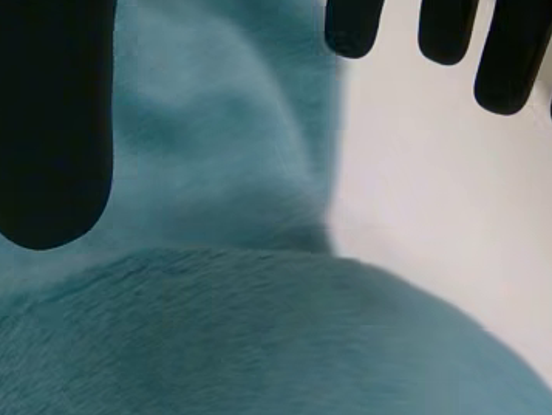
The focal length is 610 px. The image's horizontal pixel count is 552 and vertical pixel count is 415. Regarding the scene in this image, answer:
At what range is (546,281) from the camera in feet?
1.596

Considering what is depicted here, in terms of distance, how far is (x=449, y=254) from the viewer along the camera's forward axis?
0.427 m

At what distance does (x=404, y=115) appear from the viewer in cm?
49.3

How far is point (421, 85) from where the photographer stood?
0.539 metres
